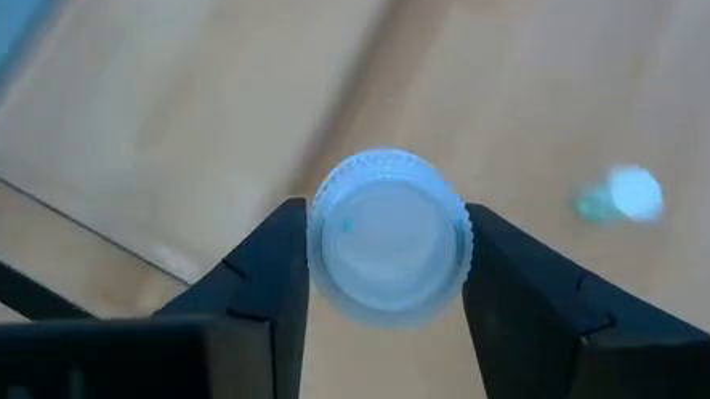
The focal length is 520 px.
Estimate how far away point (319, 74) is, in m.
0.322
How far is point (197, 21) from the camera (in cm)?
33.5
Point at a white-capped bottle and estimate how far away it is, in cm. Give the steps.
Location: (388, 237)
Edge pixels: (390, 149), (390, 326)
Apparent size = 326 − 149 = 177 px
Actual size ≈ 3.4 cm
Distance from the camera = focal length × actual size / apparent size = 520 × 3.4 / 177 = 10.0 cm
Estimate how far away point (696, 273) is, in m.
0.324
